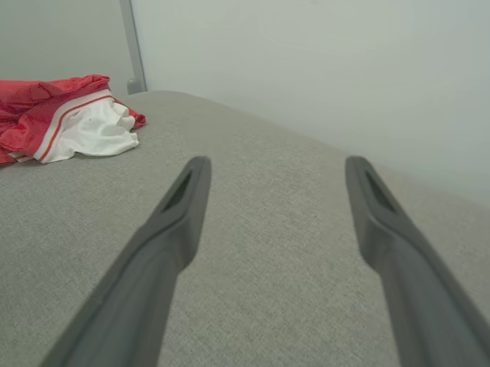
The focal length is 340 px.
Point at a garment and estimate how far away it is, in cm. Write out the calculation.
Pixel: (45, 121)
Edge pixels: (39, 82), (52, 161)
Size in the image = √((52 - 39)² + (161 - 82)²) = 80 px
Real size ≈ 9.9 cm
Distance from the camera = focal length · real size / size in the image = 340 · 9.9 / 80 = 42.1 cm
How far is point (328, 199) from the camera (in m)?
0.36
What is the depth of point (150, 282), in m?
0.07
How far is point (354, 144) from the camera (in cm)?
65.3
